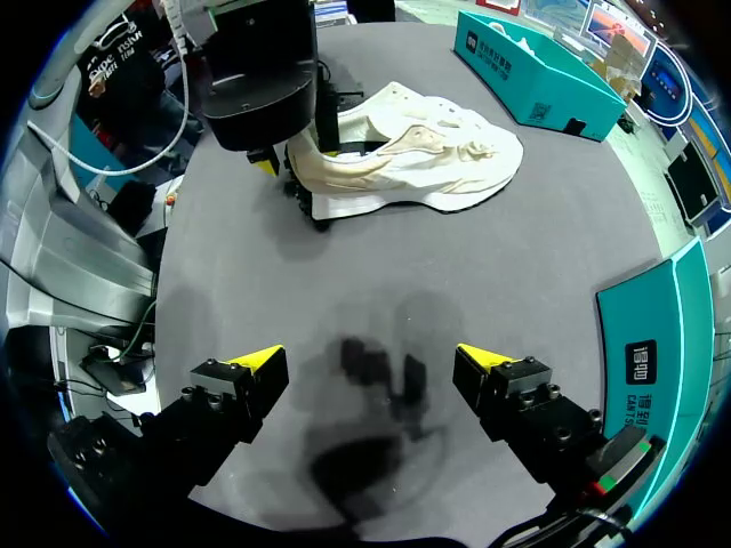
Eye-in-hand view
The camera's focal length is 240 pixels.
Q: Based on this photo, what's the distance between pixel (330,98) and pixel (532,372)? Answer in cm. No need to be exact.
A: 22 cm
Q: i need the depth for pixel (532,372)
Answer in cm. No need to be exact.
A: 6 cm
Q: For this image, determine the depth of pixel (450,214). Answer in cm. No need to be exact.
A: 27 cm
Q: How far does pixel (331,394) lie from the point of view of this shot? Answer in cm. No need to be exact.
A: 21 cm
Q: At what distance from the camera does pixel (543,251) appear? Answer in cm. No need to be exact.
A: 25 cm
